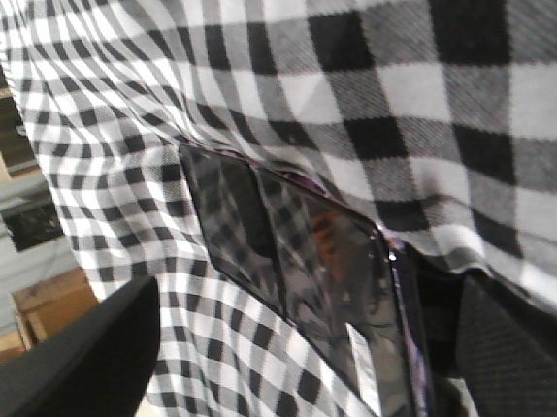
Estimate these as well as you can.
Measured sideways from the fingers, the position of the small white sticker near (364, 355) is 1.6 cm right.
Projected onto the approach axis, the distance from the fingertips to the small white sticker near (364, 355) comes to 2.0 cm.
In the gripper's own frame, the small white sticker near (364, 355)'s up/down displacement from the approach line is 3.1 cm down.
